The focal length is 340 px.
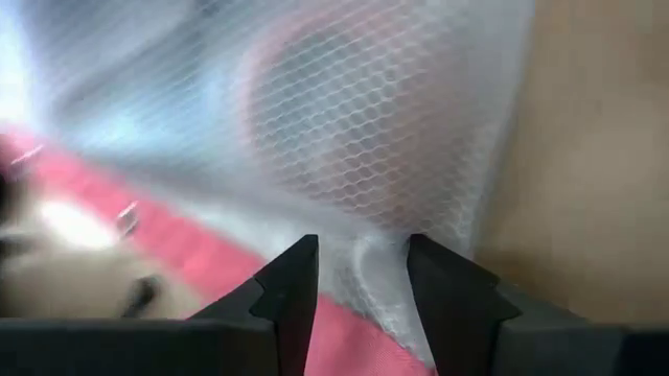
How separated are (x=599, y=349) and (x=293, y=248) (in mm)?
67

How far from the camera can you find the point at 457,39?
0.105 meters

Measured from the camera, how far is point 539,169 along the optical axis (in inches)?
3.76

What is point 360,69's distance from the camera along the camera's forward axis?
0.380 feet

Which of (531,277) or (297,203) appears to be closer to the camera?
(531,277)

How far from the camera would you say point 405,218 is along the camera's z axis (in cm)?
11.4

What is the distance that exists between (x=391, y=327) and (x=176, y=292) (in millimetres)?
109

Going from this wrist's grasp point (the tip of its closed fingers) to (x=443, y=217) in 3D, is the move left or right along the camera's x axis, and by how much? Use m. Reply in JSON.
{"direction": "right", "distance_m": 0.025}

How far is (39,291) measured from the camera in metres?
0.225

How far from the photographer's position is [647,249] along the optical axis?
0.271ft

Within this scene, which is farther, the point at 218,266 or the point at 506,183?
the point at 218,266

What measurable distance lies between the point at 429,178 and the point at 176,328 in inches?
3.62

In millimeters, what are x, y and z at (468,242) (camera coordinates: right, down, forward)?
(41, 16, 105)

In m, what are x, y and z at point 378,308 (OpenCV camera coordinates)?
(0.014, 0.040, 0.113)

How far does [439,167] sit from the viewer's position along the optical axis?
0.361ft

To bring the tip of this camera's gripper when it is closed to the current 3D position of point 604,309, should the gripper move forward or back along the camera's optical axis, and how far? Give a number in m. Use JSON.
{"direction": "back", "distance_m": 0.023}

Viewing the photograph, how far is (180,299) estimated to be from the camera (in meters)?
0.161

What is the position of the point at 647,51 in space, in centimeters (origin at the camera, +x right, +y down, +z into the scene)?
(7.9, -3.5, 8.5)

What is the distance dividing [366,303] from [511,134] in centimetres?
7.1

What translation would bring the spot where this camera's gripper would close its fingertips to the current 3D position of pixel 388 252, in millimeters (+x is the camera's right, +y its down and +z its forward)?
(7, 2, 7)

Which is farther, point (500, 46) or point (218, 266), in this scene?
point (218, 266)

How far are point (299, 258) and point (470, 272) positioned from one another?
0.041 meters

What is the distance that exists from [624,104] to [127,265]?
22.2cm

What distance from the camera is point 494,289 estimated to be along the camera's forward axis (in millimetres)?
69

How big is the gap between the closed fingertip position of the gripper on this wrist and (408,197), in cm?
2.2
